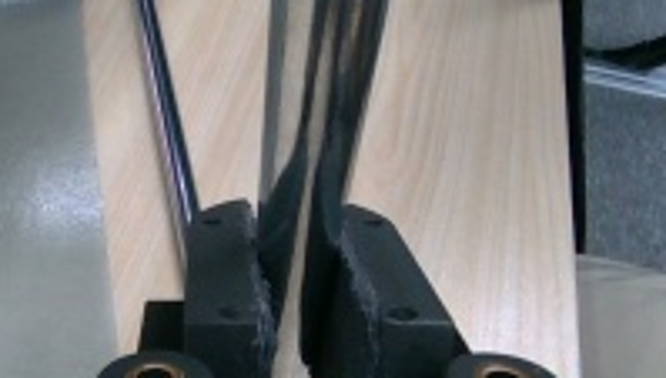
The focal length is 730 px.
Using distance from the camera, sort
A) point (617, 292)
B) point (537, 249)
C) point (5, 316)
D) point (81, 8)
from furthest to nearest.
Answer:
point (617, 292) > point (81, 8) > point (537, 249) > point (5, 316)

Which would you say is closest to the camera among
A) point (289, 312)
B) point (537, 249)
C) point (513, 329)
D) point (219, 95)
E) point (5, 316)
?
point (289, 312)

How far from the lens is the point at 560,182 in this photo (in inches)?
11.51

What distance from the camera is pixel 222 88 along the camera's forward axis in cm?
29.9

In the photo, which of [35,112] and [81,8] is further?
[81,8]

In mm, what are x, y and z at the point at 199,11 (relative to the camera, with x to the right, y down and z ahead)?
(-62, -81, 331)

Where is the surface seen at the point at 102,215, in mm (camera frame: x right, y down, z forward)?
(-81, 9, 246)

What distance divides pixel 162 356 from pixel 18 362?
15.6cm

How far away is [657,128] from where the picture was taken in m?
1.34

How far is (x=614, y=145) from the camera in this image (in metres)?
1.29

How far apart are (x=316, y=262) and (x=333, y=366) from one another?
0.01 m

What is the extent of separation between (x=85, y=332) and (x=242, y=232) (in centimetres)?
13.6

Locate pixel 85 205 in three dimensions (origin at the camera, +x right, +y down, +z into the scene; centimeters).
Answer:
(-8.8, 0.6, 24.8)

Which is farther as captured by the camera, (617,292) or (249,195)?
(617,292)

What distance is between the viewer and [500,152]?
29.9 centimetres

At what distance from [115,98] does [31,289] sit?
0.310 ft

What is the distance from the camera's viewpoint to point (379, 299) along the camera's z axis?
82 millimetres

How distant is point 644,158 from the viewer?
4.201 ft

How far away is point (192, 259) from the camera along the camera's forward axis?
0.09 meters

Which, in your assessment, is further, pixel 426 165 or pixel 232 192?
pixel 426 165

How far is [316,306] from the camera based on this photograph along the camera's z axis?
0.312ft

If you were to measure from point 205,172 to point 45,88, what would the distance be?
3.11 inches

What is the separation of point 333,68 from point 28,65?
0.837 feet
